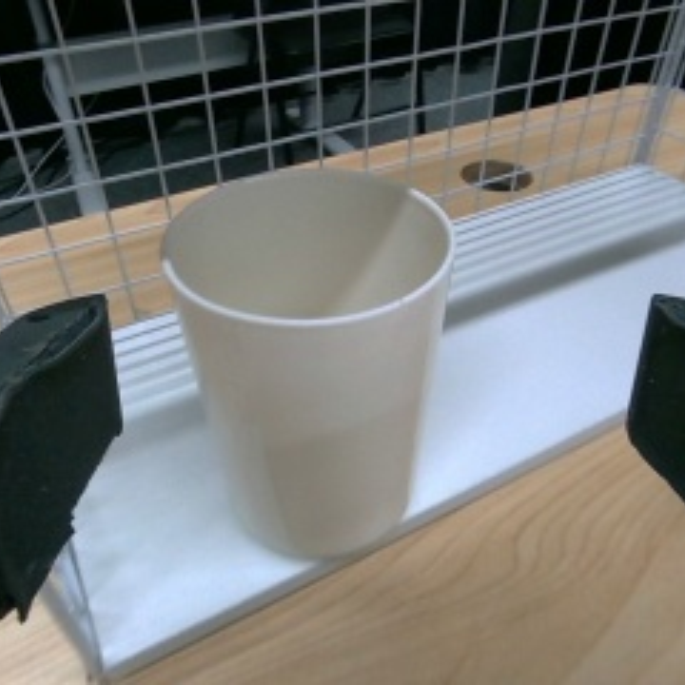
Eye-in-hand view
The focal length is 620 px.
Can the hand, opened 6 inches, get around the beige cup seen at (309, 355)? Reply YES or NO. YES
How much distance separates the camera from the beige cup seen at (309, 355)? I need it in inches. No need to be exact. 6 inches
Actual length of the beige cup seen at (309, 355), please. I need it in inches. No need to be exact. 5 inches
